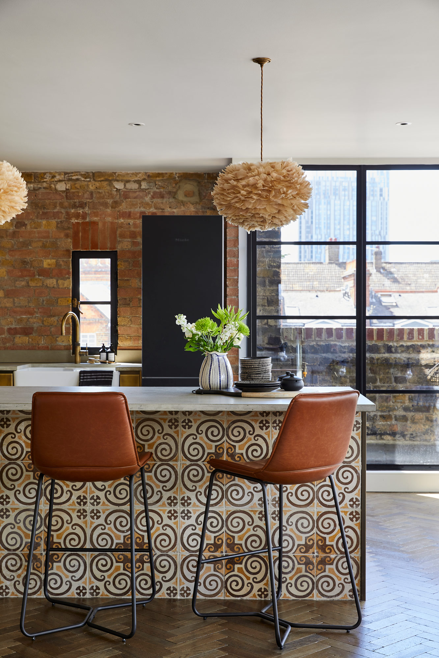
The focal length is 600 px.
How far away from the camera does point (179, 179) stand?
18.2 ft

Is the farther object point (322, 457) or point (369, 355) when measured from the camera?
point (369, 355)

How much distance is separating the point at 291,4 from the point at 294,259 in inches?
110

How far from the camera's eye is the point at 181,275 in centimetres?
493

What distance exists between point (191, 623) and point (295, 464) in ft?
3.12

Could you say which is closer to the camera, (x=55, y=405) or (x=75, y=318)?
(x=55, y=405)

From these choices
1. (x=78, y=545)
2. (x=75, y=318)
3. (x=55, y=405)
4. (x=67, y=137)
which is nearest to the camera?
(x=55, y=405)

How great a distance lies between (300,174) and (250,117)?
56.8 inches

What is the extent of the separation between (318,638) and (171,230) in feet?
10.7

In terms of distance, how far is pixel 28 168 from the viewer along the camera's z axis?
547cm

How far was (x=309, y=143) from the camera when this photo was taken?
15.2 feet

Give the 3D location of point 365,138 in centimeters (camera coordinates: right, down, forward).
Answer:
(110, -144, 451)

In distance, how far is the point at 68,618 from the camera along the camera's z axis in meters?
2.77

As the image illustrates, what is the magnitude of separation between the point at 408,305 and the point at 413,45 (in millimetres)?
2622

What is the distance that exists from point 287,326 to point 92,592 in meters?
2.81

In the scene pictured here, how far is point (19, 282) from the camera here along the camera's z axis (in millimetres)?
5637

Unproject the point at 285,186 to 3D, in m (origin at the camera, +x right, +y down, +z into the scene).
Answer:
(0.30, -0.64, 2.70)

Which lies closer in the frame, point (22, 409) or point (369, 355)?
point (22, 409)

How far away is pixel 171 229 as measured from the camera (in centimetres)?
491

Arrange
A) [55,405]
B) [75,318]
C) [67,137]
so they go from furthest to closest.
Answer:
[75,318] → [67,137] → [55,405]

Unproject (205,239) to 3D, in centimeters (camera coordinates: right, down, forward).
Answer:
(-12, -74, 491)

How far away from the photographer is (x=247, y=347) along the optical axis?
16.9 ft

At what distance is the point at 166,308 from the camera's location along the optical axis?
16.2 ft
